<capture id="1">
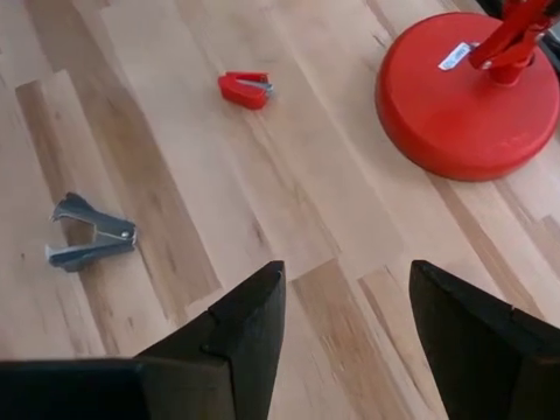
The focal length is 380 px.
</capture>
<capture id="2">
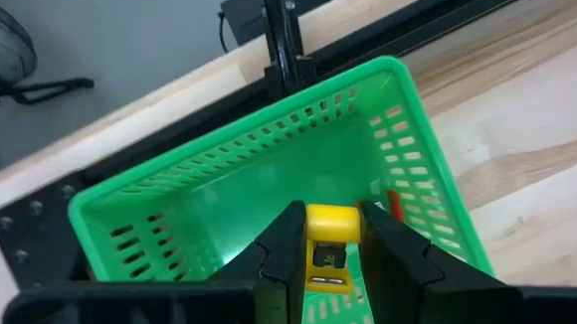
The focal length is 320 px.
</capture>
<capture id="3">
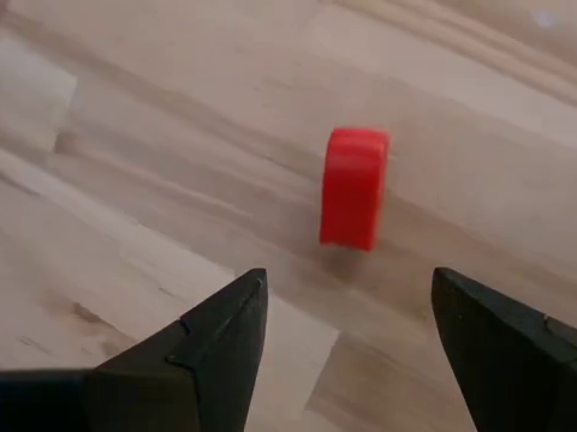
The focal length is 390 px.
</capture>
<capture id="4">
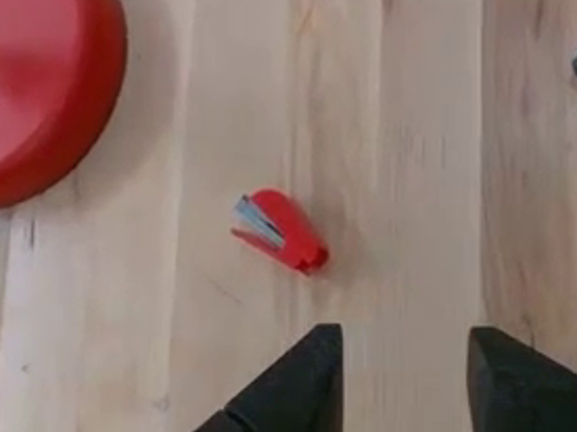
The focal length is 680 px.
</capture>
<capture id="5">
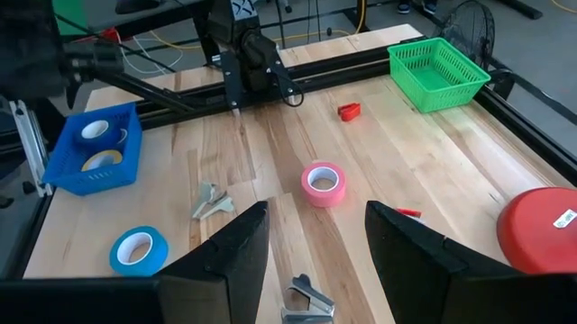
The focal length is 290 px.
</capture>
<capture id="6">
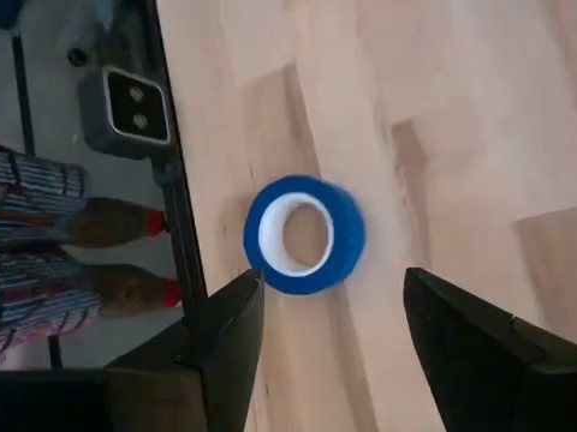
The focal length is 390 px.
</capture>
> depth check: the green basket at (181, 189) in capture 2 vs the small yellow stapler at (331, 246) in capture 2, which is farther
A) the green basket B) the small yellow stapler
A
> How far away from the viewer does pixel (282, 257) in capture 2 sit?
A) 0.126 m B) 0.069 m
B
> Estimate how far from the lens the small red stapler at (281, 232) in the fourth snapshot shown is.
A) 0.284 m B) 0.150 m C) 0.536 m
A
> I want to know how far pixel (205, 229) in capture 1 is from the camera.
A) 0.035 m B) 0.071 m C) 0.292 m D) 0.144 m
C
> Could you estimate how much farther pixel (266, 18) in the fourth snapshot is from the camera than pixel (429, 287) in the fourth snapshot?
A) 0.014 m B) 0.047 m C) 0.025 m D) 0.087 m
B
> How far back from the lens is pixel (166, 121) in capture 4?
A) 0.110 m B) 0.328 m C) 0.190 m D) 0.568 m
B
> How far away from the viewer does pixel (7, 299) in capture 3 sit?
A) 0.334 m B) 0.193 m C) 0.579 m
B
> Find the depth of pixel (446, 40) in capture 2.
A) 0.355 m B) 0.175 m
B
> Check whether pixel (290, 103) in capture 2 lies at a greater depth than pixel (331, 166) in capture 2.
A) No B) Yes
A
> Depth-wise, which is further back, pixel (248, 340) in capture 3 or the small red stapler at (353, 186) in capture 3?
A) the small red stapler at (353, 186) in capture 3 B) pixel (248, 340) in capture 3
A
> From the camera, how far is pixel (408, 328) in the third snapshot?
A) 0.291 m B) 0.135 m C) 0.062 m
B
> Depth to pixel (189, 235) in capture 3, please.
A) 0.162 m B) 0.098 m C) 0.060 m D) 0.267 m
A
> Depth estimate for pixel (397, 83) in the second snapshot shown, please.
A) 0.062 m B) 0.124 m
B
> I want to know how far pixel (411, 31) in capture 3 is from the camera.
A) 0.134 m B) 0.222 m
A
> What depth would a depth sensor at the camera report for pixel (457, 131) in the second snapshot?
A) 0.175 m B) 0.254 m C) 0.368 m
A
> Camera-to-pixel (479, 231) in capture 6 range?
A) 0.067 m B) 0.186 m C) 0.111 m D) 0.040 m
B
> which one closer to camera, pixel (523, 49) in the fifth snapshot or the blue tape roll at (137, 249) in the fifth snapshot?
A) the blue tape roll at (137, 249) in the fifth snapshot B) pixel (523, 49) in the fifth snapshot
A
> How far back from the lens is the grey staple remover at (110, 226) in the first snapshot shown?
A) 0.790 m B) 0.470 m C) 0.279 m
C
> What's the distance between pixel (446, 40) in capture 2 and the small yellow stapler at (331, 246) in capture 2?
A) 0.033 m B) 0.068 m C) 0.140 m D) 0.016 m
C
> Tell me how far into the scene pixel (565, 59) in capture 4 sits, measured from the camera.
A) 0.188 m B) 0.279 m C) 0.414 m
B
